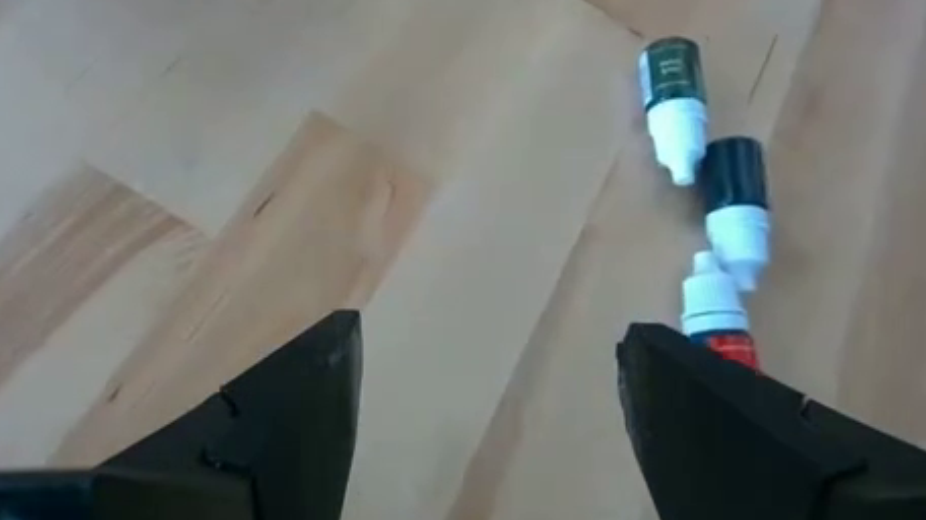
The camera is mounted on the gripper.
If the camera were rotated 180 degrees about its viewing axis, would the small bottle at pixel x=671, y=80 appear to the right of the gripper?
no
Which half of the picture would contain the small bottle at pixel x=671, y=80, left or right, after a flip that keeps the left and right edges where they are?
right
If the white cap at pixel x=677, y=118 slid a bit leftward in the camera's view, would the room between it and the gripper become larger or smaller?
smaller
